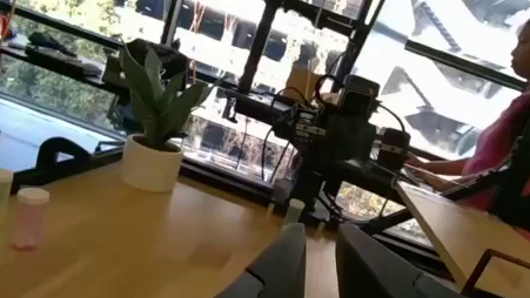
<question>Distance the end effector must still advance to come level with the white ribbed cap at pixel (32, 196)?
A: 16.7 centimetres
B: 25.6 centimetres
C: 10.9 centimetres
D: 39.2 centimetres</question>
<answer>B</answer>
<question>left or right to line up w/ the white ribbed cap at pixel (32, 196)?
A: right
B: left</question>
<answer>B</answer>
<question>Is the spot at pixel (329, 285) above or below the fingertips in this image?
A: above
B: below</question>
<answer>B</answer>
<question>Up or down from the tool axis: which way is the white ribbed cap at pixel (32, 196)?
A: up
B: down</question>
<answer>B</answer>
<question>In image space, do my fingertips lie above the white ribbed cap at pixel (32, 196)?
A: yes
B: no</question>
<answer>B</answer>
